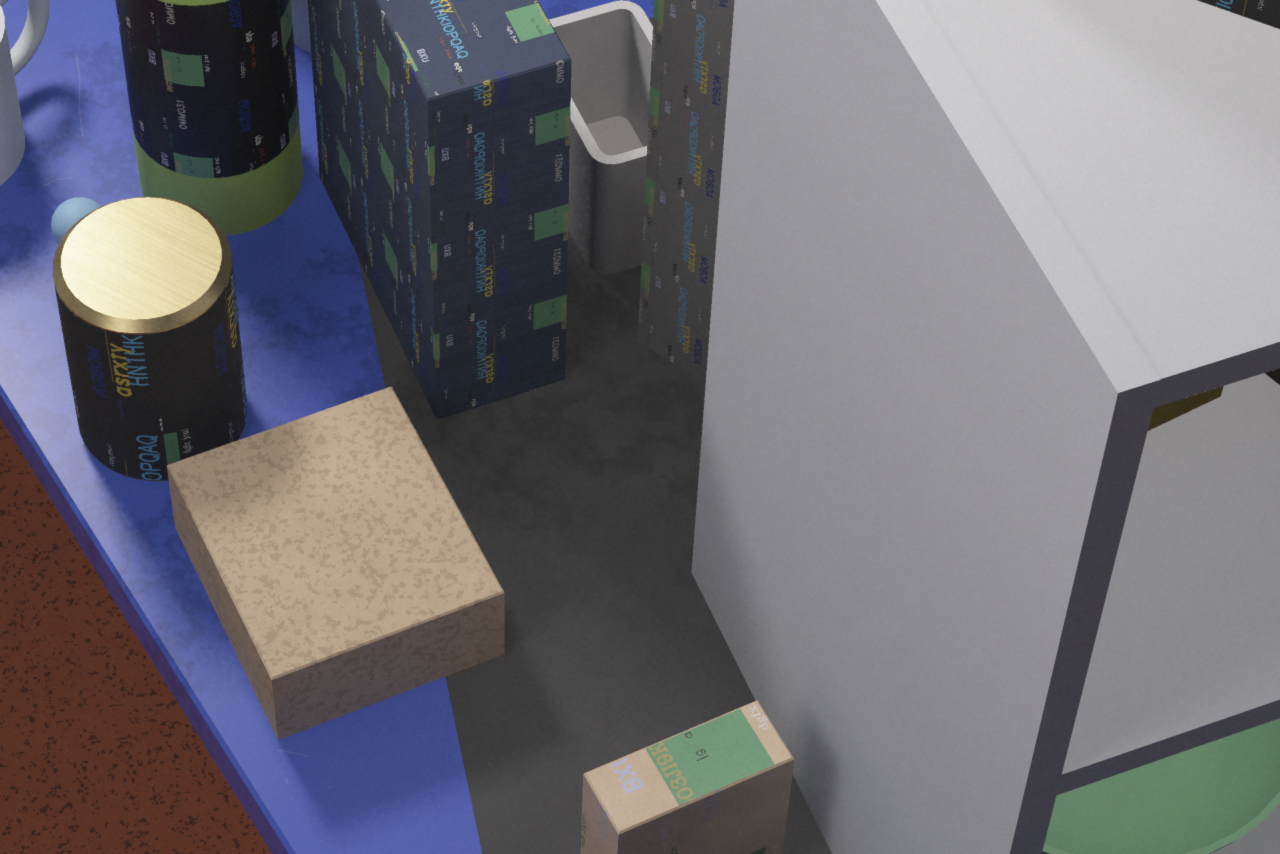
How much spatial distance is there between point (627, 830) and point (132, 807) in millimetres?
989

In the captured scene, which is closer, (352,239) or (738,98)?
(738,98)

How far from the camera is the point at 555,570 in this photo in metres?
1.43

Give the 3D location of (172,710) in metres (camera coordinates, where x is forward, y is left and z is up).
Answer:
(2.227, 0.312, -0.189)

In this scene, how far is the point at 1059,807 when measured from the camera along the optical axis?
1.34 meters

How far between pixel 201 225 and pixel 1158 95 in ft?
1.69

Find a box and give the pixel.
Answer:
[452,182]

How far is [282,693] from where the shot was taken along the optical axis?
1346mm

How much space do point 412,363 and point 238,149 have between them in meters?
0.12

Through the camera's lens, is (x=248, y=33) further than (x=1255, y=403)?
Yes

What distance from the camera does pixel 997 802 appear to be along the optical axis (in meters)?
1.14

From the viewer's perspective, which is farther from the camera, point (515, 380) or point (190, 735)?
point (190, 735)

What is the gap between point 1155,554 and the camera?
45.86 inches

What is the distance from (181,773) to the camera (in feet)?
7.21

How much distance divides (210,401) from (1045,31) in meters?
0.51

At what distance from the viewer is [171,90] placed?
1.46 m

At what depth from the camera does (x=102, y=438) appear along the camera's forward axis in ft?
4.70

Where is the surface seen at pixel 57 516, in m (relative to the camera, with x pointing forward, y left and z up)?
(2.320, 0.404, -0.062)
